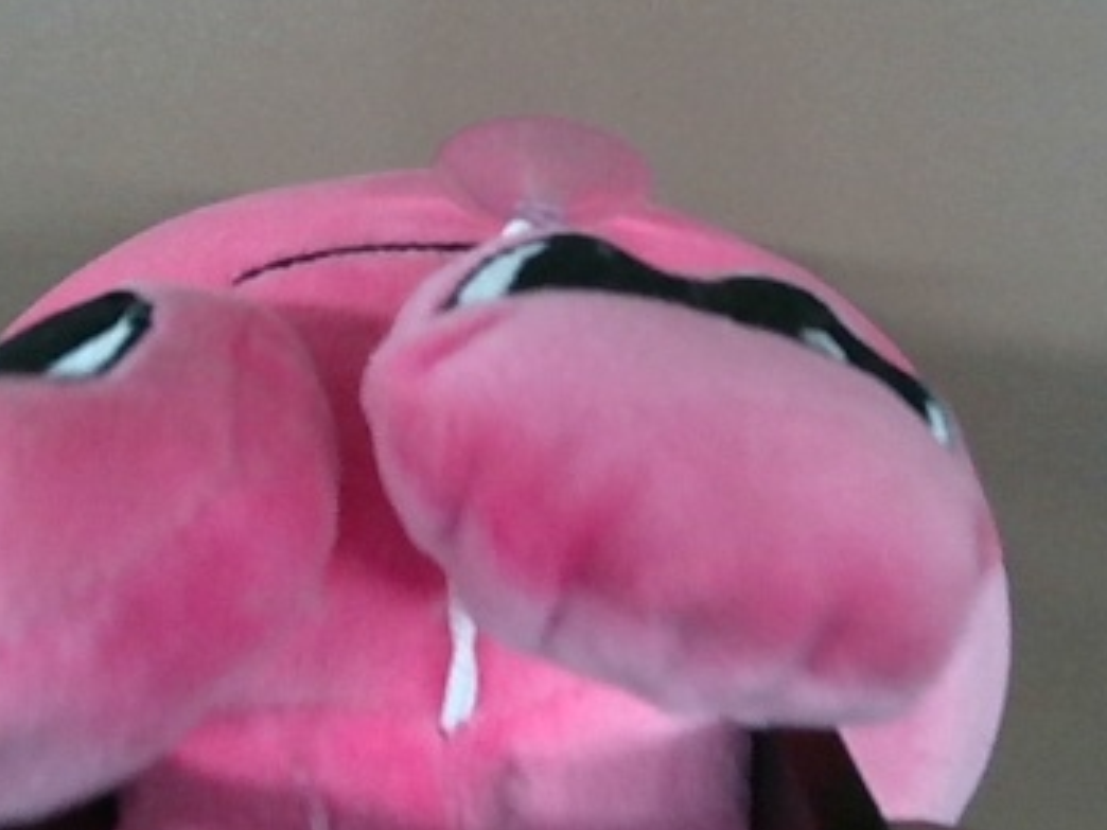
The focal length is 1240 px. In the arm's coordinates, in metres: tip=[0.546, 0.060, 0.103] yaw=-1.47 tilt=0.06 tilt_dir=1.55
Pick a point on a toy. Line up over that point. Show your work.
Toy: pixel (456, 589)
Where the gripper would land: (445, 723)
Offset right in the image: about 0.007 m
Offset up in the image: about 0.036 m
Image right, in the arm's axes = (cos(yaw), sin(yaw)) = (cos(-1.47), sin(-1.47)) = (0.101, -0.995)
Image up, in the arm's axes = (-sin(yaw), cos(yaw)) = (0.995, 0.101)
Move = offset right * image right + offset up * image up = 0.007 * (0.101, -0.995) + 0.036 * (0.995, 0.101) = (0.037, -0.003) m
Target = tip + move = (0.546, 0.060) + (0.037, -0.003) = (0.583, 0.057) m
Distance to move = sqrt(0.037^2 + (-0.003)^2) = 0.037 m
Lined up already (within 0.02 m)? 0.037 >= 0.02, so no
